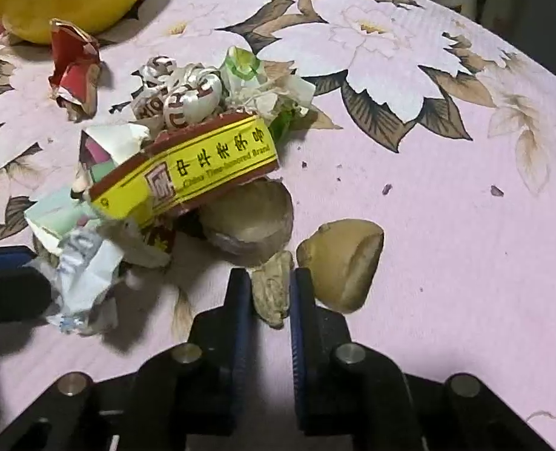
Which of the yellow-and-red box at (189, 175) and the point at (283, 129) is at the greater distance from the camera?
the point at (283, 129)
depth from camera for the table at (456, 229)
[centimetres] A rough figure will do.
13 centimetres
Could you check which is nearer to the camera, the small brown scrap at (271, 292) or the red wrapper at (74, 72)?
the small brown scrap
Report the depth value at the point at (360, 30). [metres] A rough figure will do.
0.18 metres
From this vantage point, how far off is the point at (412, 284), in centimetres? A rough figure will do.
12 centimetres
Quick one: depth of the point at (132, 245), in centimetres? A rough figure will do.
11 centimetres
